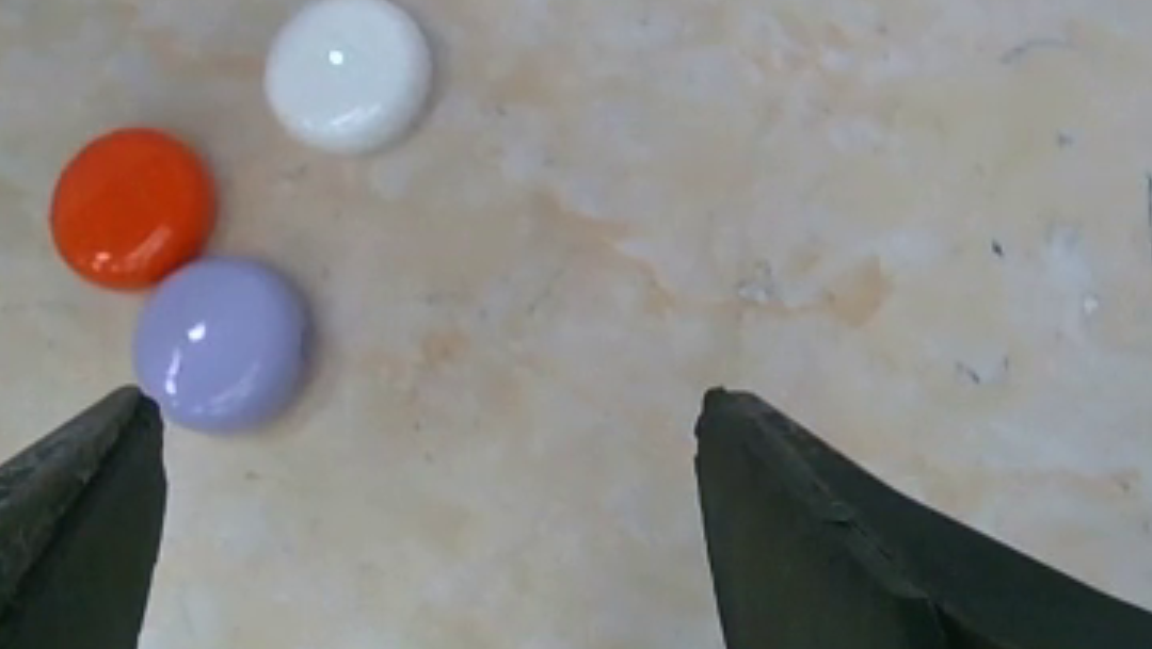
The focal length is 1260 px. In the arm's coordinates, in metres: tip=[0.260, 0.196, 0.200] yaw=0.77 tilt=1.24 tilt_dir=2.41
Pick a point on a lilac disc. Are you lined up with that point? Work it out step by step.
Lilac disc: at (225, 324)
Where the gripper would land, going straight down: (591, 573)
Offset right in the picture ≈ -0.095 m
Offset up in the picture ≈ 0.066 m
Picture right, in the arm's axes = (cos(yaw), sin(yaw)) = (cos(0.77), sin(0.77)) = (0.718, 0.696)
Picture up, in the arm's axes = (-sin(yaw), cos(yaw)) = (-0.696, 0.718)
Move = offset right × picture right + offset up × picture up = -0.095 × (0.718, 0.696) + 0.066 × (-0.696, 0.718) = (-0.114, -0.019) m
New position = tip + move = (0.260, 0.196) + (-0.114, -0.019) = (0.146, 0.177) m
Length of the move = √((-0.114)² + (-0.019)²) = 0.116 m
Lined up (within 0.02 m)? 0.116 ≥ 0.02, so no
